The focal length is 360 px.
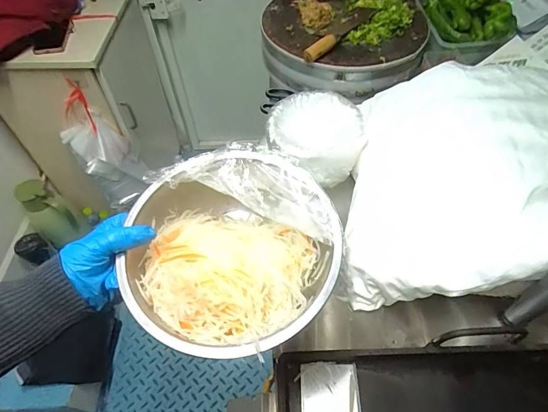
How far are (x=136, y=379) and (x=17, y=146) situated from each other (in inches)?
38.22

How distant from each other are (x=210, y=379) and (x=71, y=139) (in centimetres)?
88.9

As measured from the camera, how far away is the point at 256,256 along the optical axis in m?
0.376

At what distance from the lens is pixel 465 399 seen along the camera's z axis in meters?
0.426

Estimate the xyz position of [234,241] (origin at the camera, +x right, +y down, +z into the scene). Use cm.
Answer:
(-4.3, 3.8, 38.7)

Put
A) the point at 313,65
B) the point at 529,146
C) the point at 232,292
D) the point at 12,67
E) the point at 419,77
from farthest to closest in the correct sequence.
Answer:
1. the point at 12,67
2. the point at 313,65
3. the point at 419,77
4. the point at 529,146
5. the point at 232,292

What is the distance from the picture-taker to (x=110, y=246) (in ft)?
1.138

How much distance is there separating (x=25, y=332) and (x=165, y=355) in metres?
0.986

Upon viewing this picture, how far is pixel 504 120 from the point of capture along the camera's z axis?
524 mm

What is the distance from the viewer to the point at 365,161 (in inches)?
23.05

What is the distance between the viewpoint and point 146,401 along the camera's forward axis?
115.7 centimetres

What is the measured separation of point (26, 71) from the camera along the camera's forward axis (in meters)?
1.153

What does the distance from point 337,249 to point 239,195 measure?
127mm

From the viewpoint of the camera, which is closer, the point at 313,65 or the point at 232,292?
the point at 232,292

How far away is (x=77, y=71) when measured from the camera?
3.510 ft

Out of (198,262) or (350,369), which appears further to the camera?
(350,369)

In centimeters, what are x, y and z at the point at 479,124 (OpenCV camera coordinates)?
(30.2, -11.9, 52.4)

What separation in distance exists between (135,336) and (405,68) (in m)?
1.203

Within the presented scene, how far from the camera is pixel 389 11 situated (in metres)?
0.885

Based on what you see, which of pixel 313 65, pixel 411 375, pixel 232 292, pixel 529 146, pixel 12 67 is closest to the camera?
pixel 232 292

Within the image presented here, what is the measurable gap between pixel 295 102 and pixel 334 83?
162 millimetres

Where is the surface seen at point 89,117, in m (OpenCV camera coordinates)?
(-0.591, -0.283, 1.146)

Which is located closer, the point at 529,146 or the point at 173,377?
the point at 529,146
